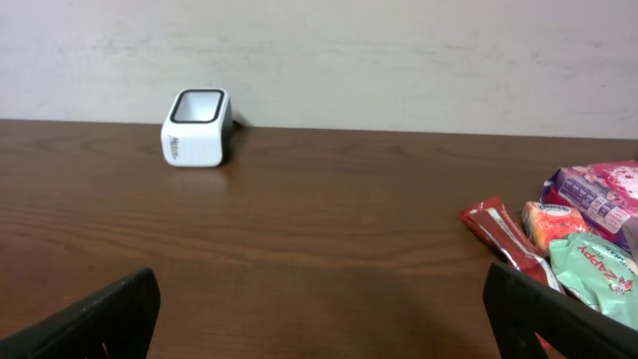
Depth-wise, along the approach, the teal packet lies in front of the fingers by 14.0cm.
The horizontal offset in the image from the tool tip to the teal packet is 22.9cm right.
